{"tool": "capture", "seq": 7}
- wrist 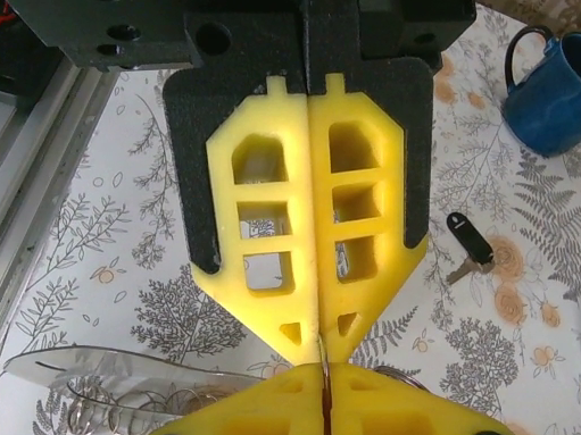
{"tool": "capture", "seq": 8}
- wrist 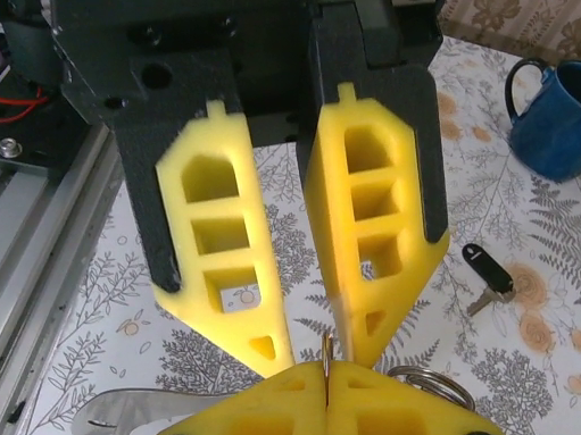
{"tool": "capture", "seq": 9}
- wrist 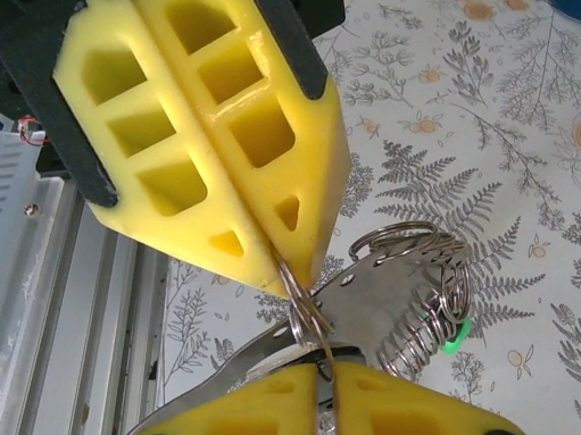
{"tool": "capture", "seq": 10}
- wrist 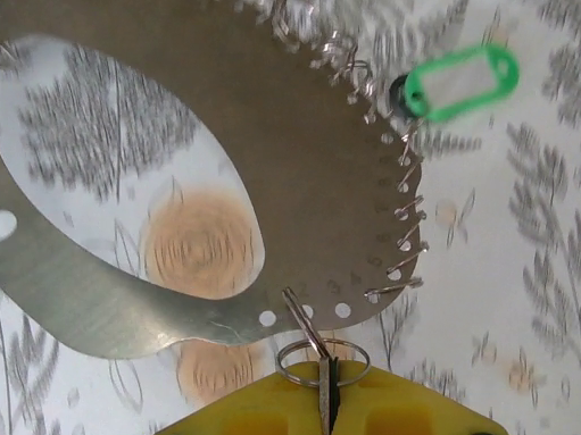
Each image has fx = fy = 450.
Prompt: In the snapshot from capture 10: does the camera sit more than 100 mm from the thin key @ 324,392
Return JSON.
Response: {"value": false}

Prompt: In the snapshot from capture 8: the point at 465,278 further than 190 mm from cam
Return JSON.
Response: {"value": true}

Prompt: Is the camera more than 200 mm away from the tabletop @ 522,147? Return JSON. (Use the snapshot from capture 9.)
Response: {"value": true}

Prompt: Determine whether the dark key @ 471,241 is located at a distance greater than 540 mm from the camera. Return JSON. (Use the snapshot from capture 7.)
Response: {"value": false}

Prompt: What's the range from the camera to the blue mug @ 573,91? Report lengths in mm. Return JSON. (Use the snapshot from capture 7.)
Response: {"value_mm": 361}

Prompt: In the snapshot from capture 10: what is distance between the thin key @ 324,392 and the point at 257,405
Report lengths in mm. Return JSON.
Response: {"value_mm": 12}

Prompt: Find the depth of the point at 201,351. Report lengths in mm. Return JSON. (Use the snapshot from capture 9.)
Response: {"value_mm": 266}

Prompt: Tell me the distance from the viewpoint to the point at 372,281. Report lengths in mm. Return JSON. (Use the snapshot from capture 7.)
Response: {"value_mm": 98}

